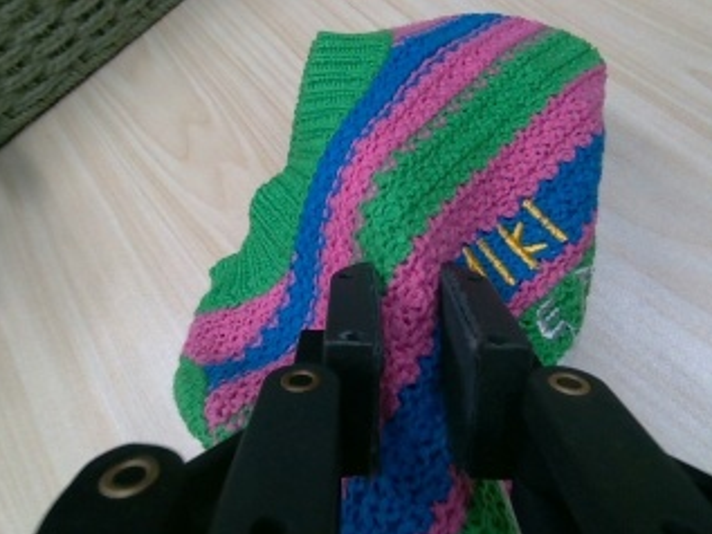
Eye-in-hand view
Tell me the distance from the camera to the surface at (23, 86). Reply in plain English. The camera sees the surface at (23, 86) at a depth of 284 mm.
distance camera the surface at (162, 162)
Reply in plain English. The depth at the surface at (162, 162) is 261 mm.
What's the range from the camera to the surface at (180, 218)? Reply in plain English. The camera sees the surface at (180, 218) at a depth of 244 mm.
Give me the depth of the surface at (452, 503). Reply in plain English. The surface at (452, 503) appears at a camera distance of 78 mm.
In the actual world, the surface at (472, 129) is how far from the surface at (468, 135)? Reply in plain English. A string stretched from the surface at (472, 129) to the surface at (468, 135) would measure 2 mm.
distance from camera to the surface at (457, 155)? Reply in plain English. The camera sees the surface at (457, 155) at a depth of 97 mm.
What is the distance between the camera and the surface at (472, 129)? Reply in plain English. The depth at the surface at (472, 129) is 100 mm.
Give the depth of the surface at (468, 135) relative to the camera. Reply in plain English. The estimated depth of the surface at (468, 135) from the camera is 99 mm.
